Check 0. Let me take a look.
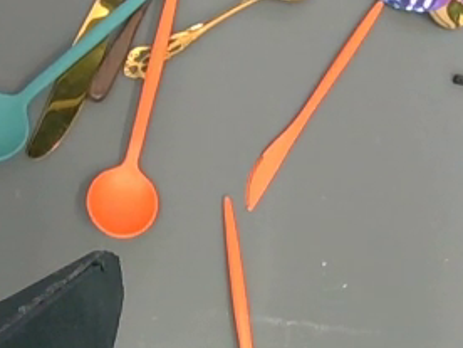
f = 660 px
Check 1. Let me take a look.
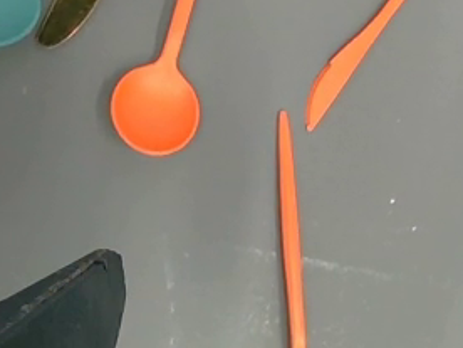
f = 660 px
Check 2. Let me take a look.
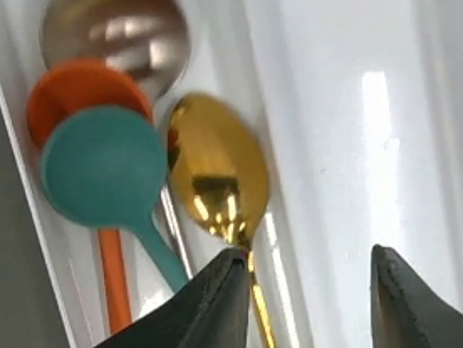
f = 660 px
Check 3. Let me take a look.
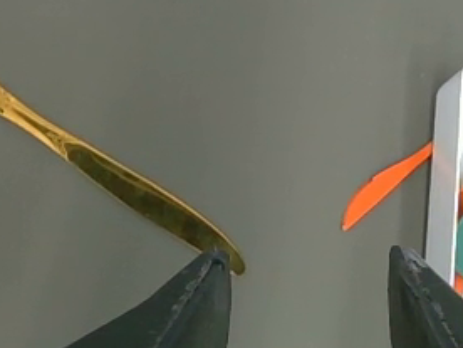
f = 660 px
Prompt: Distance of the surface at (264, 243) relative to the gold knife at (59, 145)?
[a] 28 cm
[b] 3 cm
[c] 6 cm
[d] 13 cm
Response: [d] 13 cm

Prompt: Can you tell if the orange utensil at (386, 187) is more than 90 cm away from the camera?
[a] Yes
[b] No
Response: [b] No

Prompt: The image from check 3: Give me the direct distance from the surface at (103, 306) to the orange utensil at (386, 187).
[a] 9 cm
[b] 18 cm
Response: [b] 18 cm

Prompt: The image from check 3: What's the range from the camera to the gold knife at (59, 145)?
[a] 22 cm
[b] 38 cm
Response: [b] 38 cm

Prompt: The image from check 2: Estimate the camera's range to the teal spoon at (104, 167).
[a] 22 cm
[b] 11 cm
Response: [a] 22 cm

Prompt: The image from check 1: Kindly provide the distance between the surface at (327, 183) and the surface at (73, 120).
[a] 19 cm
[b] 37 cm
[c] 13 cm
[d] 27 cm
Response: [c] 13 cm

